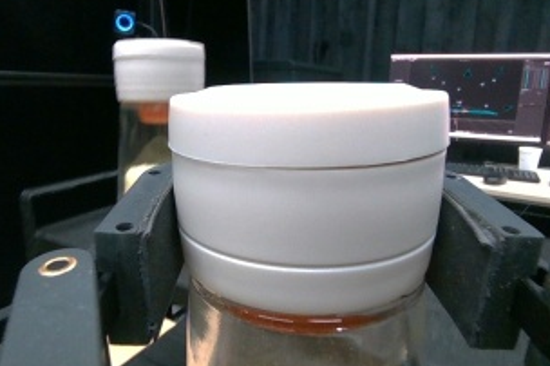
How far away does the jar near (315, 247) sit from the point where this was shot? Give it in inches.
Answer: 2.6 in.
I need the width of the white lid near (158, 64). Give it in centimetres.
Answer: 3.7 cm.
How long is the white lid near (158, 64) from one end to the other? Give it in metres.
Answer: 0.055 m.
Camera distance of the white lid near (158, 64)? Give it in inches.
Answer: 9.4 in.
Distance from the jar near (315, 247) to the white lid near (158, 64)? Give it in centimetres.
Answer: 19.9 cm.
